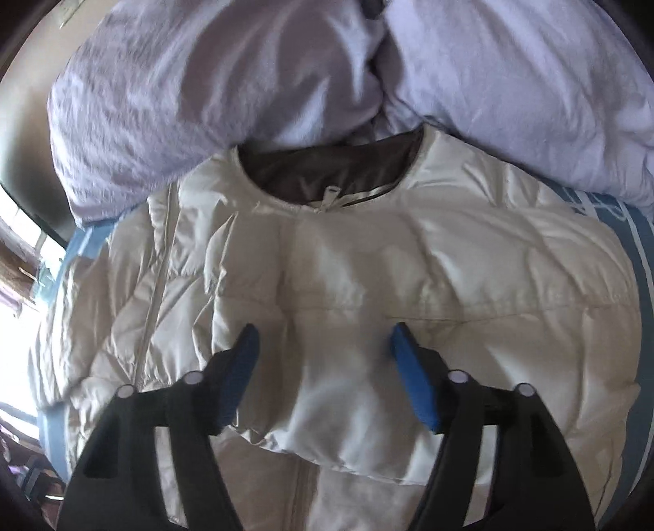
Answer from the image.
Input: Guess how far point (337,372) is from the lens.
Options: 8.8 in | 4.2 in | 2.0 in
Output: 4.2 in
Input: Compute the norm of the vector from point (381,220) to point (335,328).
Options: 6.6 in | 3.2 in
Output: 3.2 in
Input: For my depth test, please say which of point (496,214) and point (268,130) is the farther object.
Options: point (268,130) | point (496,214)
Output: point (268,130)
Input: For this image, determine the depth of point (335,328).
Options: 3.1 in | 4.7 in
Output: 4.7 in
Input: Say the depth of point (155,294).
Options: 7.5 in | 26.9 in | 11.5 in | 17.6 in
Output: 7.5 in
